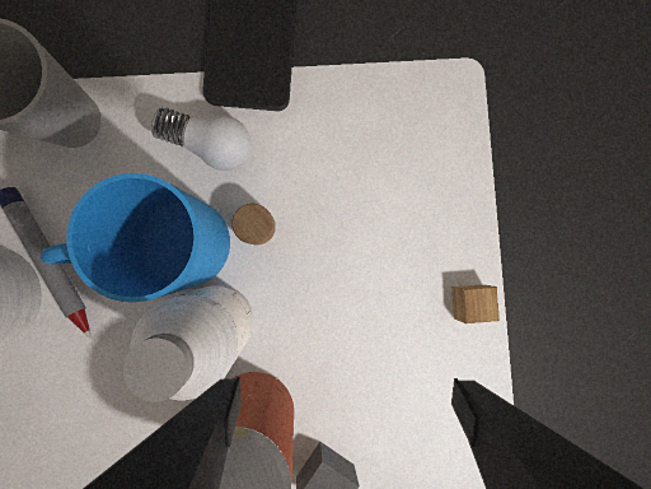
1. how much farther is the bulb seen at <205, 136> compared to the can seen at <261, 436>
[inches] A rough figure will do.
3 in
2. Give me the depth of the mug seen at <141, 240>. [inches] A rough figure will do.
14 in
3. Taking depth into account, what's the distance between the bulb seen at <205, 136> and the can seen at <261, 436> (inches)? A rough figure will do.
8 in
4. distance from camera to the bottle seen at <187, 343> (inches)? A rough figure will do.
9 in
5. What's the camera depth reading for the block seen at <476, 303> (inches)? A rough figure will do.
13 in
6. Please tell me the depth of the surface at <159, 172> as seen from the camera. [inches] A rough figure will do.
14 in
